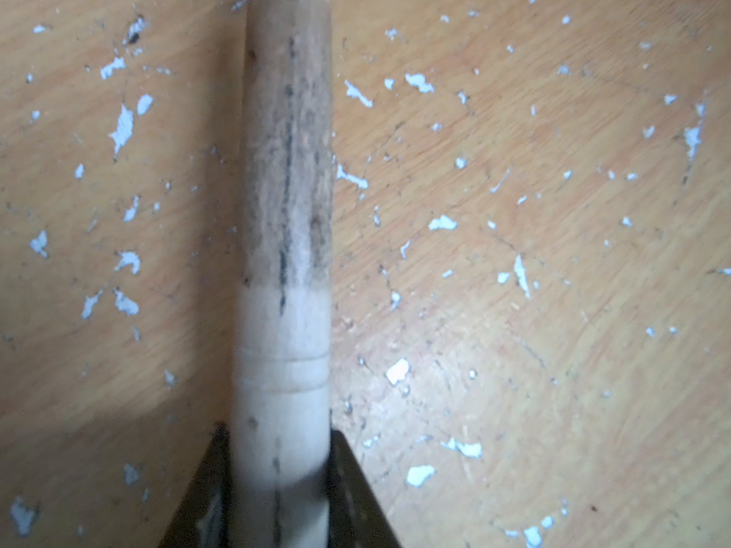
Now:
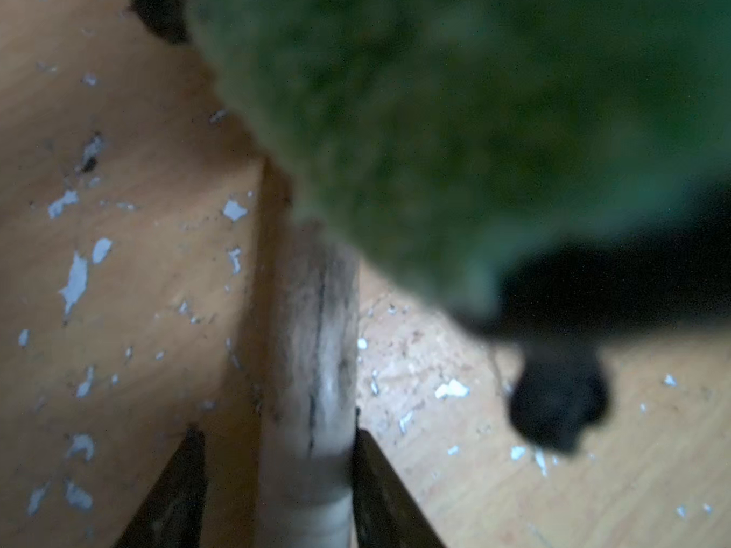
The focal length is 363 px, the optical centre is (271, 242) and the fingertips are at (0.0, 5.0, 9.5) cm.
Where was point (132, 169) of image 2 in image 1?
[168, 43]
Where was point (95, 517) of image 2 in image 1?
[141, 321]
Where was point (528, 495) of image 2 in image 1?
[516, 314]
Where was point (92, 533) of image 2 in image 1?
[138, 335]
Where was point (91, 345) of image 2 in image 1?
[136, 178]
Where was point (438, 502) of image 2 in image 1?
[438, 317]
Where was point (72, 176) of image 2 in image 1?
[120, 47]
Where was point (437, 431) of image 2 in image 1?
[432, 257]
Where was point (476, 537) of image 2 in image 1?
[474, 349]
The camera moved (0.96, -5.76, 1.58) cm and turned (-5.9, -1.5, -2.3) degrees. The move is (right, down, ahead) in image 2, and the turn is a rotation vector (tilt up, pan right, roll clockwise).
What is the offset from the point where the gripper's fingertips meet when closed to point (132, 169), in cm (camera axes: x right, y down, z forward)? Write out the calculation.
Match in image 1: (168, 43)
Lens distortion: small
Without the rotation = (168, 43) rotated by (5.9, 1.5, 2.3) degrees = (181, -11)
Disparity in y = -11 - 169 = -180 px
Pixels from centre = -11 - 242 = -253 px
Depth = (focal length * move down - pixels from centre * move ahead) / disparity = (363 * (-5.76) - (-253) * 1.58) / (-180) = (-2090.88 - (-399.74)) / (-180) = -1691.14 / (-180) = 9.4 cm
Right of the camera = (x - centre x) * depth / focal length = (132 - 271) * 9.4 / 363 = -3.6 cm
Down from the camera = (y - centre y) * depth / focal length = (169 - 242) * 9.4 / 363 = -1.9 cm
From the fingertips = (right, down, depth) - fingertips = (-3.6, -1.9, 9.4) - (0.0, 5.0, 9.5) = (-3.6, -6.9, -0.1) cm
Between the fingers? no
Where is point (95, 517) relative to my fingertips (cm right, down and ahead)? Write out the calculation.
Match in image 1: (141, 321)
Lens distortion: small
Without the rotation = (141, 321) rotated by (5.9, 1.5, 2.3) degrees = (151, 277)
Disparity in y = 277 - 517 = -240 px
Pixels from centre = 277 - 242 = 35 px
Depth = (focal length * move down - pixels from centre * move ahead) / disparity = (363 * (-5.76) - 35 * 1.58) / (-240) = (-2090.88 - 55.3) / (-240) = -2146.18 / (-240) = 8.9 cm
Right of the camera ~ -4.4 cm
Down from the camera ~ 6.4 cm
From the fingertips = (right, down, depth) - fingertips = (-4.4, 6.4, 8.9) - (0.0, 5.0, 9.5) = (-4.4, 1.4, -0.6) cm
Between the fingers? maybe
